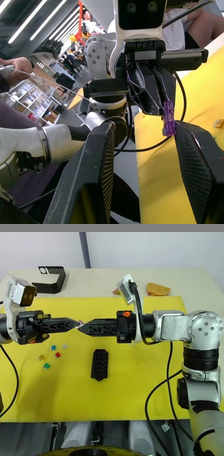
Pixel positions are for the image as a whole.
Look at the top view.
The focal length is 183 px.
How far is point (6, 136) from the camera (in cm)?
25.5
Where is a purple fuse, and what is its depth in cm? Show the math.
Location: (167, 118)
Opposite edges: (168, 100), (169, 136)
Size in the image = sqrt((169 - 168)^2 + (136 - 100)^2) = 36 px
Physical size ≈ 1.8 cm
Depth = focal length * physical size / size in the image = 183 * 1.8 / 36 = 9.2 cm
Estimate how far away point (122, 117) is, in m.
0.33
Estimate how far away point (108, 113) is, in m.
0.32
